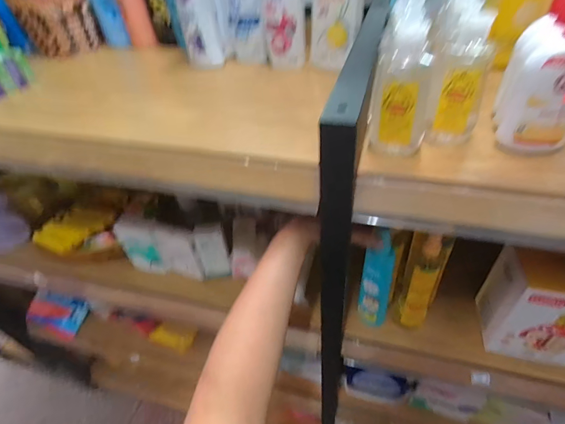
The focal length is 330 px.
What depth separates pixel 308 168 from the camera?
0.326m

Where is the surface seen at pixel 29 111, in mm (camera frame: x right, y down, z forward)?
(-336, -134, 465)

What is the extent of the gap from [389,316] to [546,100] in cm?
38.8

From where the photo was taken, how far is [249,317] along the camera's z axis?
30.2 centimetres

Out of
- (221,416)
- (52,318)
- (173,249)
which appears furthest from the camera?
(52,318)

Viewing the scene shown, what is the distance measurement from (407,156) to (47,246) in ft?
2.271

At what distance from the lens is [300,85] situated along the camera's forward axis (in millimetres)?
470

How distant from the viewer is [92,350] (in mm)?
958

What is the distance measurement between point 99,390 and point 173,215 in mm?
955

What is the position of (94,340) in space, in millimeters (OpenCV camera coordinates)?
(-519, 360, 958)

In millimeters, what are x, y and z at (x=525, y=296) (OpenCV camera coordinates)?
(303, 105, 386)

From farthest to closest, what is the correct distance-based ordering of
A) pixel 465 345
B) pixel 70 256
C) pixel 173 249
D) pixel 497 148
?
pixel 70 256 > pixel 173 249 > pixel 465 345 > pixel 497 148

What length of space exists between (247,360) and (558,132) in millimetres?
340

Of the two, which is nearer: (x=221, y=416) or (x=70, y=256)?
(x=221, y=416)

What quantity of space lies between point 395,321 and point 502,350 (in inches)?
6.16

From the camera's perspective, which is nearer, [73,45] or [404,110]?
[404,110]

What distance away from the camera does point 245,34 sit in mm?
506

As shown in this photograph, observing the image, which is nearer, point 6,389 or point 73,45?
point 73,45

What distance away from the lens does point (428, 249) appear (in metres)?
0.407

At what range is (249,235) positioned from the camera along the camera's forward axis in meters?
0.639

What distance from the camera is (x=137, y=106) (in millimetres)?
451

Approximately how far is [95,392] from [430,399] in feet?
3.872

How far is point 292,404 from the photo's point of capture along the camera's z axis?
3.638ft
